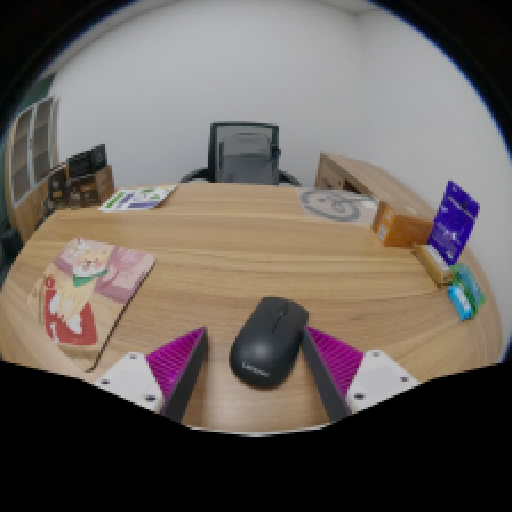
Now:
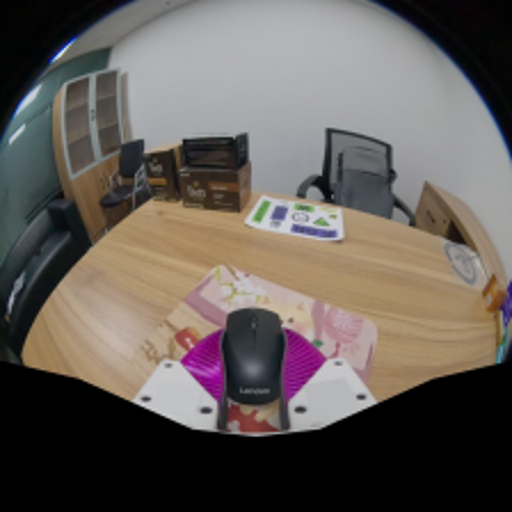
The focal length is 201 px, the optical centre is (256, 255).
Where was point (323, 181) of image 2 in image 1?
[209, 172]
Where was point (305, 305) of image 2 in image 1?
[108, 250]
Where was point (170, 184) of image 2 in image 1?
[64, 194]
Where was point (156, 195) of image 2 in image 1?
[58, 206]
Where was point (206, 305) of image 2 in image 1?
[60, 261]
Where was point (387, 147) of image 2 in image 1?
[274, 128]
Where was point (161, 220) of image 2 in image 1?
[57, 221]
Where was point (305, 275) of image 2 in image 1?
[118, 233]
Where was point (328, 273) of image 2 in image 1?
[135, 228]
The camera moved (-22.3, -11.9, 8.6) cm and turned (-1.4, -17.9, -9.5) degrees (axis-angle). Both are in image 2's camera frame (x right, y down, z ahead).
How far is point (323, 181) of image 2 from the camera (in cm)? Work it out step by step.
Match in image 1: (209, 172)
Lens distortion: too large to triangulate
Estimated depth ~ 104.3 cm
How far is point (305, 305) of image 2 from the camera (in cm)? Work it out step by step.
Match in image 1: (108, 250)
Lens distortion: too large to triangulate
Estimated depth ~ 26.0 cm
